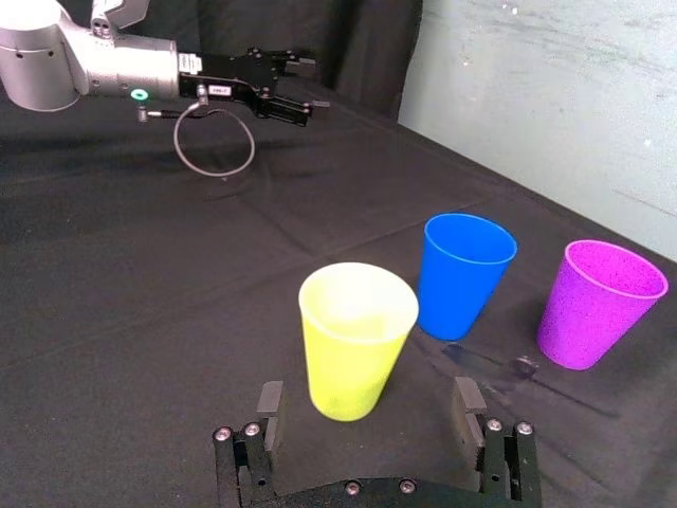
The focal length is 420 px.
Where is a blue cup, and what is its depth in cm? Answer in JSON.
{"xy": [457, 286], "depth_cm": 27.9}
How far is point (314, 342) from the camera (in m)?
0.214
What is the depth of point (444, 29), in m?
0.907
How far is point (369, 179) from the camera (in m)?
0.534
